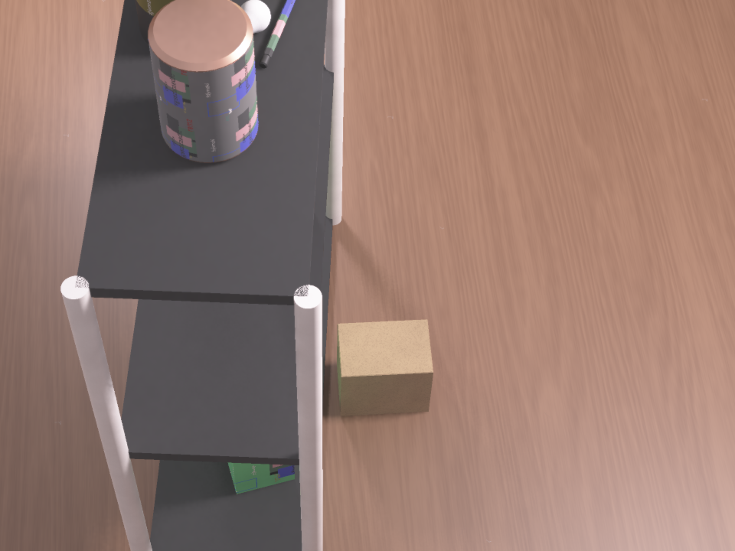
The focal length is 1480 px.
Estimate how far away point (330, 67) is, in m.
1.500
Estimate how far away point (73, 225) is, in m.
1.715
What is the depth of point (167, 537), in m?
1.486
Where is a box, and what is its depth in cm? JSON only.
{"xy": [383, 367], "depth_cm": 152.0}
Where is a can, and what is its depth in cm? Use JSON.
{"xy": [204, 78], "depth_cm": 103.1}
